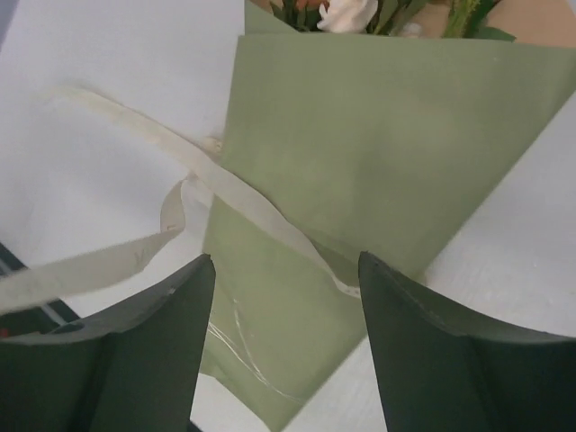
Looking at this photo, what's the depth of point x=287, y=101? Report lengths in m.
0.310 m

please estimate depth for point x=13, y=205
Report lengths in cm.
52.0 cm

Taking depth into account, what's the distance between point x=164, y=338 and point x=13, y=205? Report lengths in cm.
57.7 cm

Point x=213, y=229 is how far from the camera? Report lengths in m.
0.346 m

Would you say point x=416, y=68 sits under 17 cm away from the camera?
no

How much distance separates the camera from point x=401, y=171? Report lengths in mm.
290 mm

